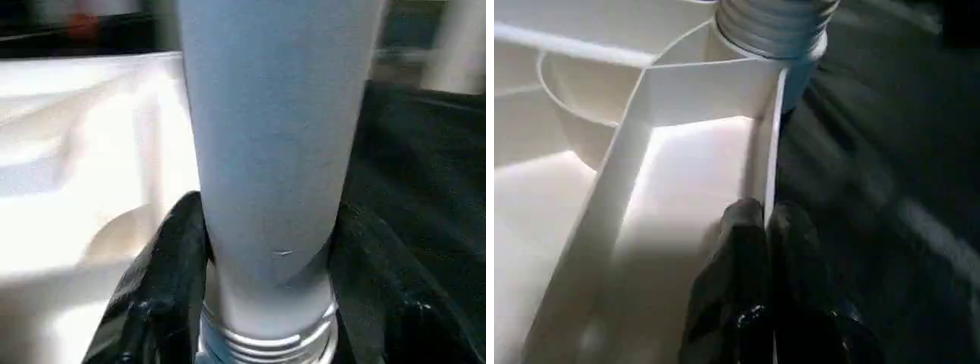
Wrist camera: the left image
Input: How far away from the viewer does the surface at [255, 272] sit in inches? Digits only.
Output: 2.8
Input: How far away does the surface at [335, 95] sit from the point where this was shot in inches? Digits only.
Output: 2.0
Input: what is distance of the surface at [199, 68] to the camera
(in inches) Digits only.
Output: 2.1
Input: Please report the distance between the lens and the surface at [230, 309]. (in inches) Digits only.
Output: 3.1
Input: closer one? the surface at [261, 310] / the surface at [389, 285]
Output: surface at [389, 285]
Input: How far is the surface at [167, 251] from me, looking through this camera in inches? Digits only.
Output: 2.4
